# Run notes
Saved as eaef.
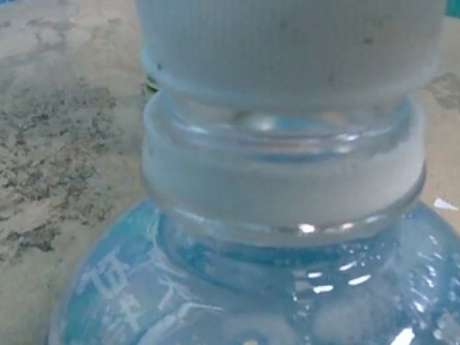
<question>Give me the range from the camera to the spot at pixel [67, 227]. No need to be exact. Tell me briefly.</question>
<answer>Maybe 27 centimeters.</answer>
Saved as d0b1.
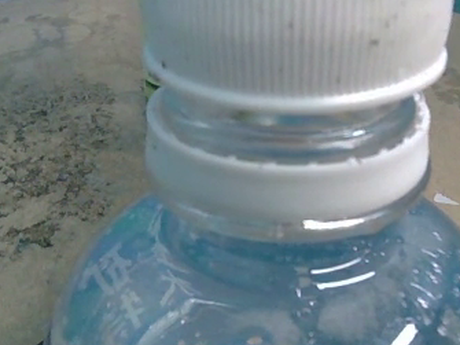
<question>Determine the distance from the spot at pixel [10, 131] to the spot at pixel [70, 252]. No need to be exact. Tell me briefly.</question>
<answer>Around 12 centimeters.</answer>
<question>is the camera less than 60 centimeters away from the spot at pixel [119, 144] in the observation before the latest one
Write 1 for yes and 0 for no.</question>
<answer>1</answer>
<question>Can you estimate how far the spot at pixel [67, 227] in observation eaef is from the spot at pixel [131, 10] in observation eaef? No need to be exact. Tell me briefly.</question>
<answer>Straight line: 33 centimeters.</answer>
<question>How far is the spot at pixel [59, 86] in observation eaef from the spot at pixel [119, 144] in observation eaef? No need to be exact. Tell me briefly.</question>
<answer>Roughly 10 centimeters in a straight line.</answer>
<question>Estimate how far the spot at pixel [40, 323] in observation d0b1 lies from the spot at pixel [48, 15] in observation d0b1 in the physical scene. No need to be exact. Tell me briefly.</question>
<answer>Somewhere around 37 centimeters.</answer>
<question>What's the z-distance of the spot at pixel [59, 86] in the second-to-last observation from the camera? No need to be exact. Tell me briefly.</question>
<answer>About 40 centimeters from the camera.</answer>
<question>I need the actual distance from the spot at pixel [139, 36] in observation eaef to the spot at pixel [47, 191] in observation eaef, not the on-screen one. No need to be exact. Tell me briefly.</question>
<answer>Close to 23 centimeters.</answer>
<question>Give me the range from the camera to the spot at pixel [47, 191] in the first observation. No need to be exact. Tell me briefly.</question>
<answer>It's roughly 29 centimeters from the lens.</answer>
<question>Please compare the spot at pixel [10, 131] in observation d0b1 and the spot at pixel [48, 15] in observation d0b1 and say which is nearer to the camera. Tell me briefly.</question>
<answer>That's the spot at pixel [10, 131] in observation d0b1.</answer>
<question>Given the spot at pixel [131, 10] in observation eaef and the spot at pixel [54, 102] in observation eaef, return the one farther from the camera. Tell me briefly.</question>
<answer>I think the spot at pixel [131, 10] in observation eaef.</answer>
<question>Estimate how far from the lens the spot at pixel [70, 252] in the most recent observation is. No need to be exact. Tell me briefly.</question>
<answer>I'd say 25 centimeters.</answer>
